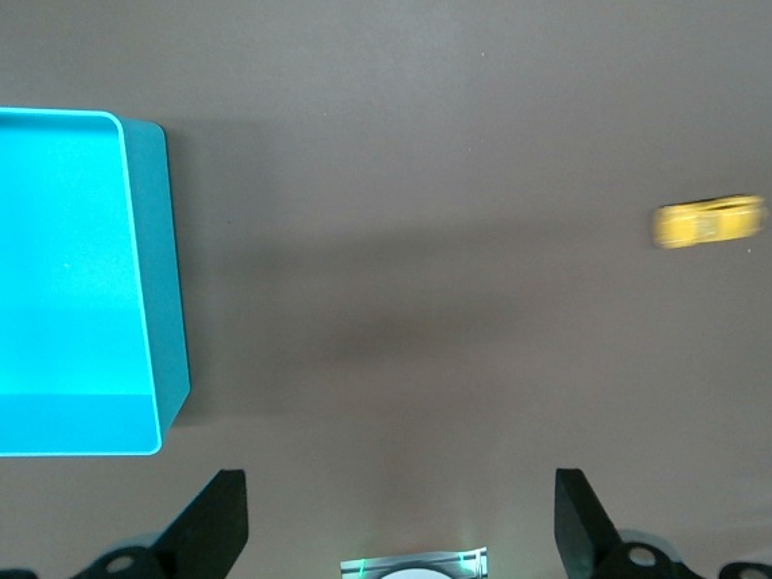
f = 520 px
> Tell me if the yellow beetle car would slide into a 20 mm opening without touching the sides.
no
> How long is it, the yellow beetle car, in millimetres? No need to be exact. Tell me briefly.
Somewhere around 117 mm.
